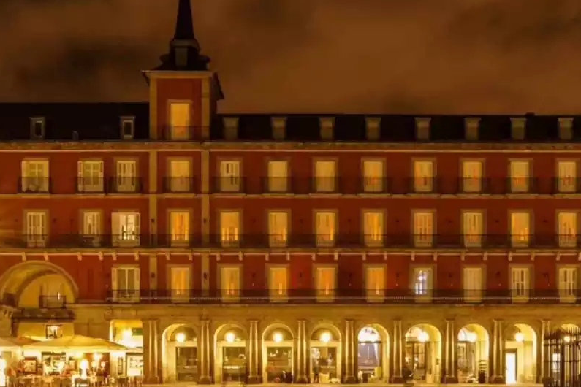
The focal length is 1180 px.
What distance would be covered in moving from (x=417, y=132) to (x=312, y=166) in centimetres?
637

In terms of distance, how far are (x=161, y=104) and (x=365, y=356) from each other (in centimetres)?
1774

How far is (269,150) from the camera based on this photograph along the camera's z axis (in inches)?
2533

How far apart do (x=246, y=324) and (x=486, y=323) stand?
12.8 meters

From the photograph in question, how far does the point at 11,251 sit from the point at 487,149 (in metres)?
26.3

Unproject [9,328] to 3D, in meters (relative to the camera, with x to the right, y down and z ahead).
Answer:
(-15.14, 7.30, 63.73)

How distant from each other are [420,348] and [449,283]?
3941mm

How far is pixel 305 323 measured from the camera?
62.8m

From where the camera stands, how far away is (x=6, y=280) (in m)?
63.3

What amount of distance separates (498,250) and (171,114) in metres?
19.2

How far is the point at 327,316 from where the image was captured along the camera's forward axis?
63.0 meters

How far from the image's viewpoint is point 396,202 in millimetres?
64322

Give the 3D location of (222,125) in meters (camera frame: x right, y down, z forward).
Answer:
(-3.79, -3.77, 65.91)

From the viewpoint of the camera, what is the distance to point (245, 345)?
63.4 metres

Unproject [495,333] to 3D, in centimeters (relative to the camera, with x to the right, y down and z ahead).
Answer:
(1093, 748, 6270)

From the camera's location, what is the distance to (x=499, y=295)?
6344 centimetres

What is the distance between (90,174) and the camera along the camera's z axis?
64.0 m

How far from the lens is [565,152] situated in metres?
64.3
